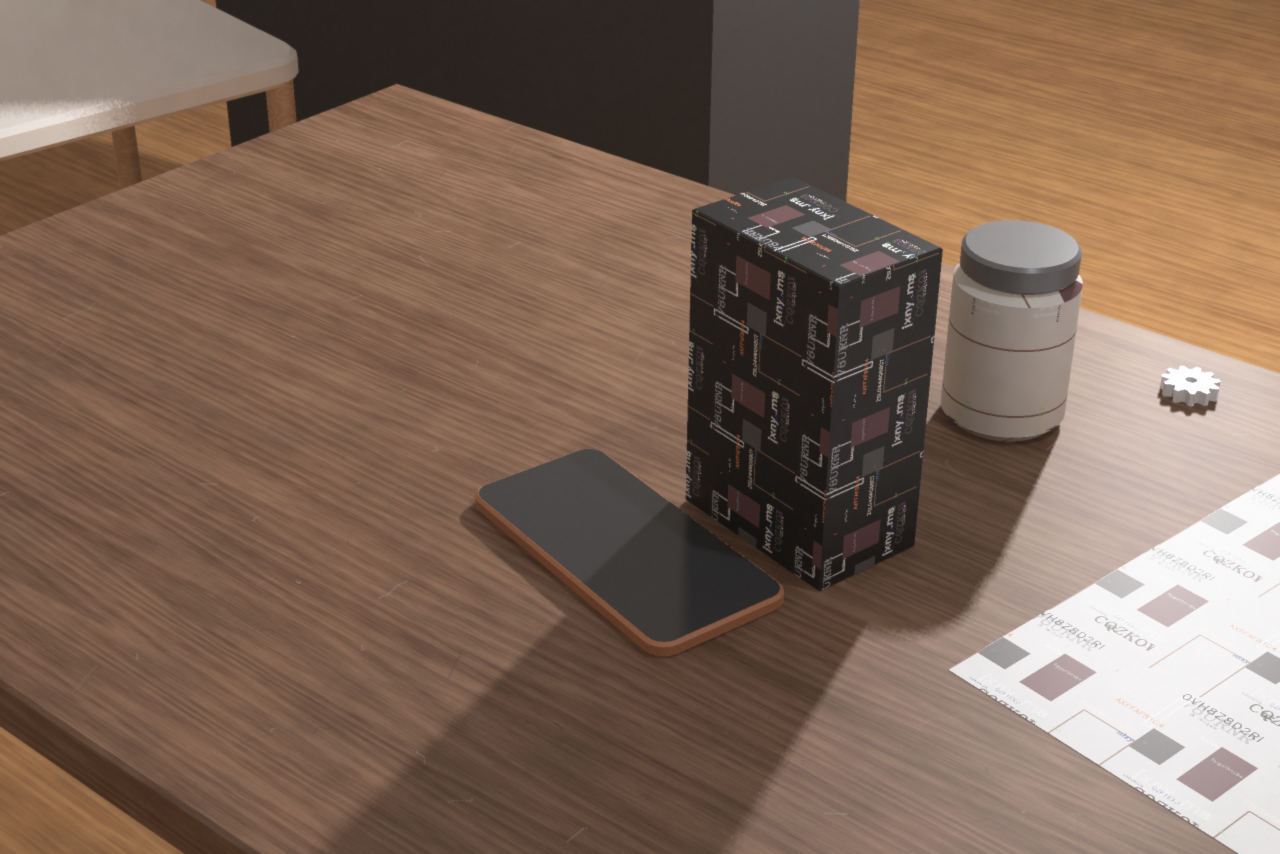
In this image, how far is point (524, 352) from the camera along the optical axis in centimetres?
109.4

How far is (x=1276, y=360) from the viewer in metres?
2.352

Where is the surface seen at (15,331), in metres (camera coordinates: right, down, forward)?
(-0.362, -0.055, 1.112)

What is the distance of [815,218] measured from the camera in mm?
872

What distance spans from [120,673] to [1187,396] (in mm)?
578

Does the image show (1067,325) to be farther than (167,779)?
Yes

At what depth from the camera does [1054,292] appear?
3.186 feet

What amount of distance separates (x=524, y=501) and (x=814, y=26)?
1.146m

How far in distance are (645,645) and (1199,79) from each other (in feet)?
8.522

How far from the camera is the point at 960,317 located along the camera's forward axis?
3.251ft

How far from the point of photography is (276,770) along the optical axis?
0.786 meters

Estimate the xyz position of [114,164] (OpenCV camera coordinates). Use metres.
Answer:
(-0.780, -0.389, 2.849)

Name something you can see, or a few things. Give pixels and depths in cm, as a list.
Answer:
- gear (1190, 386): 105.0 cm
- phone (629, 551): 90.9 cm

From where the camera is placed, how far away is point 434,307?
114.2 cm

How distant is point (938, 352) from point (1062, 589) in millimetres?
233

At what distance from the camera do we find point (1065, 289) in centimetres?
97.5

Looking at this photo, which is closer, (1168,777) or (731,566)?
(1168,777)

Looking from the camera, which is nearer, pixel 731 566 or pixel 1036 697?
pixel 1036 697
